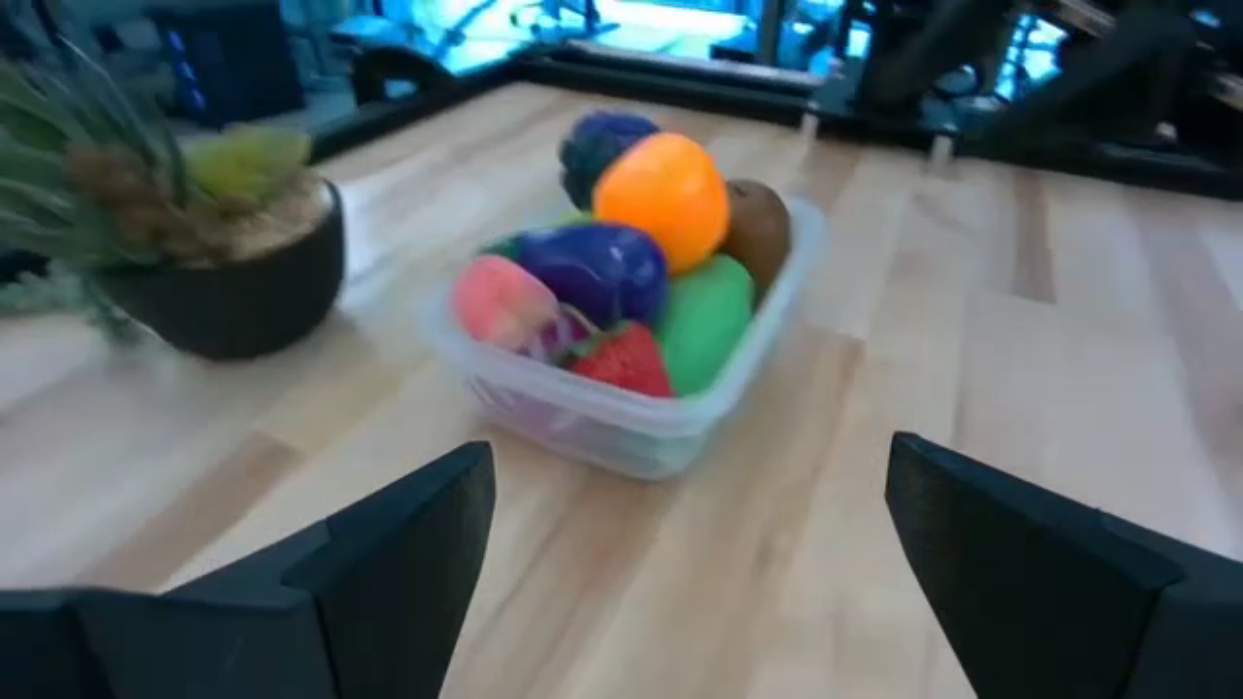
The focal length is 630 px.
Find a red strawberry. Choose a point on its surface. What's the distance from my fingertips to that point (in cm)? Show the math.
Where the fingertips would meet: at (686, 466), depth ≈ 11.0 cm
Red strawberry: at (624, 362), depth ≈ 20.0 cm
Forward = object depth - fingertip depth = 20.0 - 11.0 = 9.0 cm
Right of the fingertips ≈ -1.1 cm
Down from the fingertips ≈ -1.7 cm
Distance = √(forward² + right² + down²) = √(9.0² + (-1.1)² + (-1.7)²) = 9.2 cm
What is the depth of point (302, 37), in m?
3.334
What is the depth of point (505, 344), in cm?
20.6
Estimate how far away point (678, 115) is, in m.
0.579
